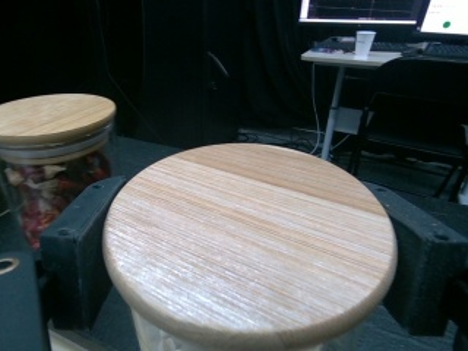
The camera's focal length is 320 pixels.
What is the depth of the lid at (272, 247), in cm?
5.9
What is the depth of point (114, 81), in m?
1.62
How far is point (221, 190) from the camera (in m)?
0.07
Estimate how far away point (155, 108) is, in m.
1.84
